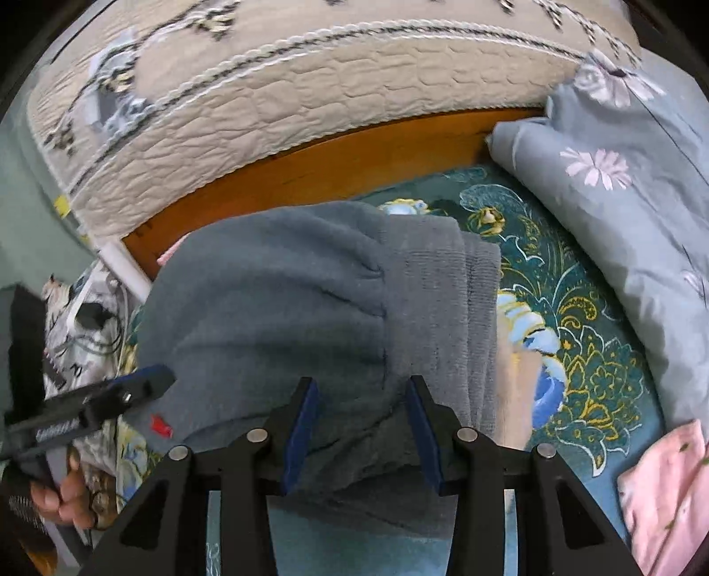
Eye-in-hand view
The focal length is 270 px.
distant one of pixel (x=159, y=175), pixel (x=260, y=394): pixel (x=159, y=175)
pixel (x=242, y=388) z distance from camera: 112 millimetres
pixel (x=483, y=298) distance from lens: 110 millimetres
farther target (pixel (x=551, y=234), pixel (x=408, y=268)): pixel (x=551, y=234)
